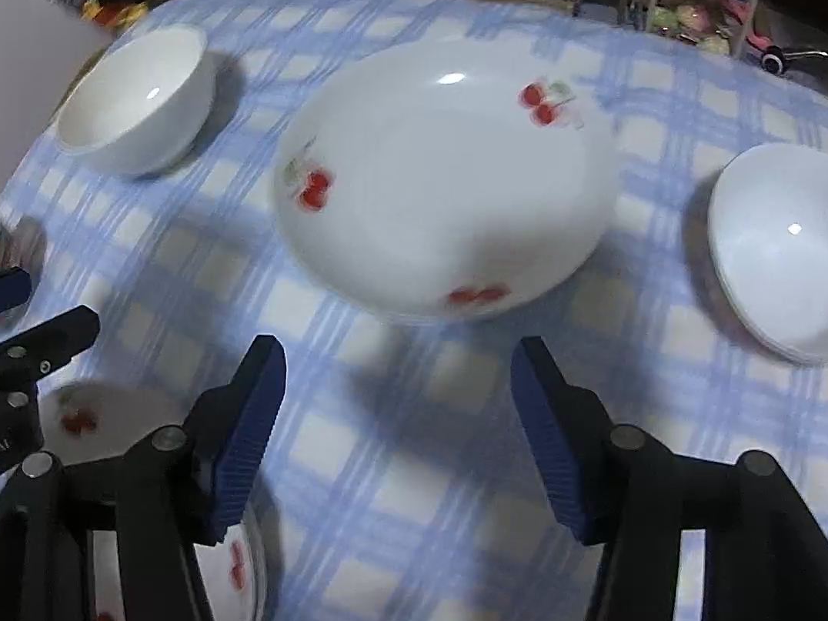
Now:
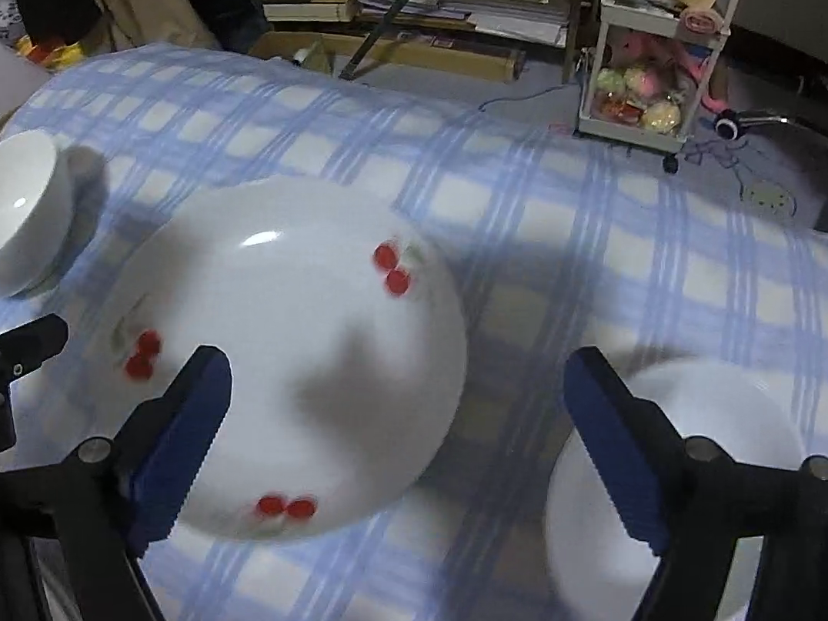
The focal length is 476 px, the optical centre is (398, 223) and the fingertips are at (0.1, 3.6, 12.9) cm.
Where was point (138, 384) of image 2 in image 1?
[311, 213]
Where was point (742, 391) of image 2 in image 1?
[826, 182]
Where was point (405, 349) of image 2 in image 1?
[559, 165]
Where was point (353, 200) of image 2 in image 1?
[501, 50]
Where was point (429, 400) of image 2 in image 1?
[588, 196]
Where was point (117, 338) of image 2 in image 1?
[290, 173]
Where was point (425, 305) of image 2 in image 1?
[573, 128]
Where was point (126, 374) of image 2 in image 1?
[300, 203]
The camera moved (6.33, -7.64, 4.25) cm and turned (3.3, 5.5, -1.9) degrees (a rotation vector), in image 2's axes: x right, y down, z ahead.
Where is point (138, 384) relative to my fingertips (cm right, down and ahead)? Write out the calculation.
Same point in image 1: (311, 213)
Lens distortion: too large to triangulate
Depth by eye ≈ 21.3 cm
Right of the camera ≈ -13.7 cm
Down from the camera ≈ 8.5 cm
Offset = (right, down, depth) − fingertips = (-13.7, 8.5, 21.3) − (0.1, 3.6, 12.9) = (-13.8, 4.9, 8.4) cm
Would closing now pinch that exact spot? no
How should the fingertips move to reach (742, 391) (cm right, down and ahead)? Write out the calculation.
Same point in image 1: (826, 182)
Lens distortion: too large to triangulate
Depth by eye ≈ 14.4 cm
Right of the camera ≈ 13.8 cm
Down from the camera ≈ 6.7 cm
Offset = (right, down, depth) − fingertips = (13.8, 6.7, 14.4) − (0.1, 3.6, 12.9) = (13.7, 3.1, 1.5) cm
Would closing now pinch that exact spot? no
